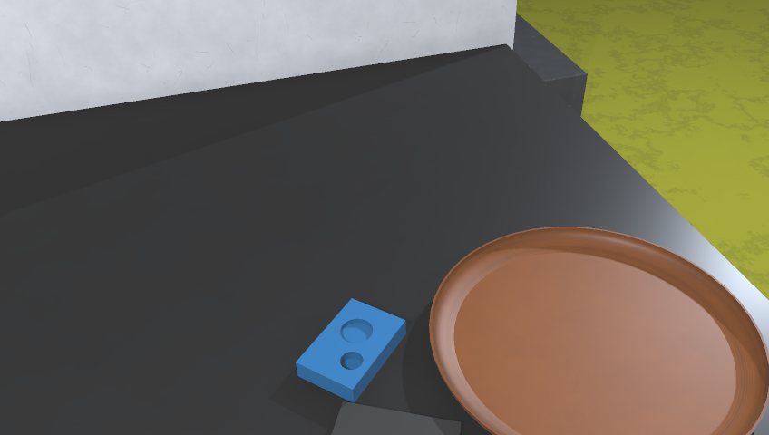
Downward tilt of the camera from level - 38°
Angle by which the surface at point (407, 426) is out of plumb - 90°
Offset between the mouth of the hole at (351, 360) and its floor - 0.008 metres
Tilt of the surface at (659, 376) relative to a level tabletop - 0°
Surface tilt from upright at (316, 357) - 90°
